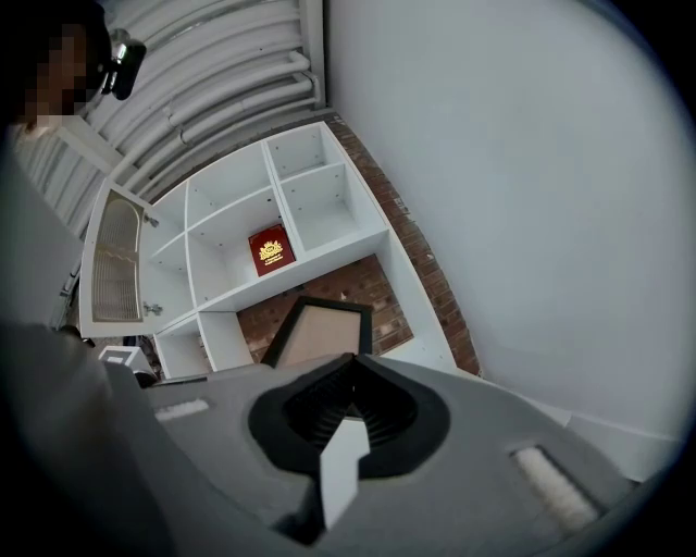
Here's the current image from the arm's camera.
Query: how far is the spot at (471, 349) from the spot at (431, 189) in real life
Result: 884 mm.
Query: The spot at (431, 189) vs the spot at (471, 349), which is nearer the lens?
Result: The spot at (431, 189).
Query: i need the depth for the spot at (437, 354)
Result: 541 mm.
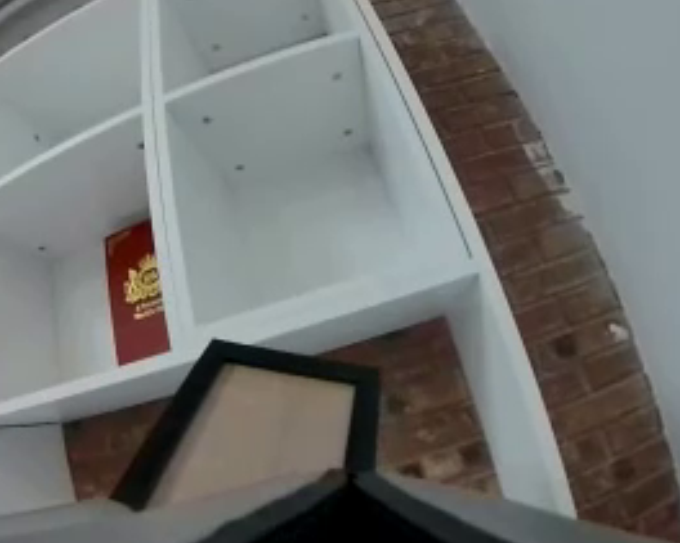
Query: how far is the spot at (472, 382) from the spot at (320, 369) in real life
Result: 359 mm.
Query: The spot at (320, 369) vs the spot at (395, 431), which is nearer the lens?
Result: The spot at (320, 369).
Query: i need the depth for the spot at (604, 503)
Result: 536 mm.
